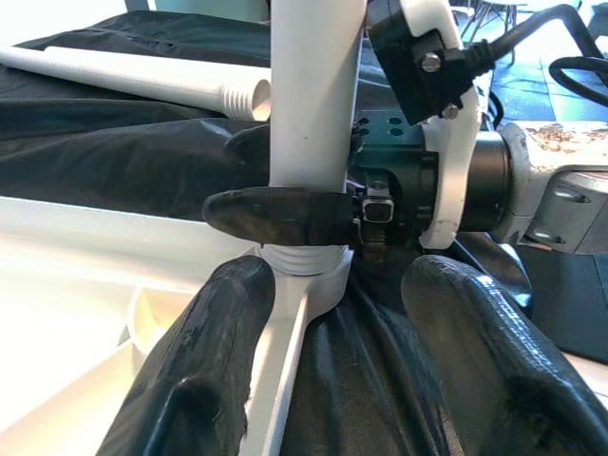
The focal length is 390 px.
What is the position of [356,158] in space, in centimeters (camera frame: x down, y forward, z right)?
(-3.1, 17.1, 2.2)

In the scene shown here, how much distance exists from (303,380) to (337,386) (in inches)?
0.65

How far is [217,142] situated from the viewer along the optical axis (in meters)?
0.290

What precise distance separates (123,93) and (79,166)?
17.4 centimetres

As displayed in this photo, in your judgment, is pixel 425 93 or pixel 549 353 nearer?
pixel 549 353

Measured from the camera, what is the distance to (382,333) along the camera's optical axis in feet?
0.664

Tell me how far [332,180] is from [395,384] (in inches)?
3.98

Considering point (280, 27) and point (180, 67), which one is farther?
point (180, 67)

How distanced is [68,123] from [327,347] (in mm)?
325

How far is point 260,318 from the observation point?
0.298 ft

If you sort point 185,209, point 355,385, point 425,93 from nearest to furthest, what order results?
point 425,93 → point 355,385 → point 185,209

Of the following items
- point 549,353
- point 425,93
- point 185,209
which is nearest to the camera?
point 549,353

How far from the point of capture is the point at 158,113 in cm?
37.6

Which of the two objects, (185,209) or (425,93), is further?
(185,209)

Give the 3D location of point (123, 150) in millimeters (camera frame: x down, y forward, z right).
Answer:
(-58, 288, -137)

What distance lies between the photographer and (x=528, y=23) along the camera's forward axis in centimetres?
13.3

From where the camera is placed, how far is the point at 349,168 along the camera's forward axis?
18.1 centimetres

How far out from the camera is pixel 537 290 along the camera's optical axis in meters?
0.241

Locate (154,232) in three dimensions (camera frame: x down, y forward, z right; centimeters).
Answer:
(0.3, 21.9, -8.7)

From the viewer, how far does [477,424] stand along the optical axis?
0.223 ft

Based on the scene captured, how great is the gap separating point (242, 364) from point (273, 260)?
129mm

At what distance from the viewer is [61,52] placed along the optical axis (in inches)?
16.97
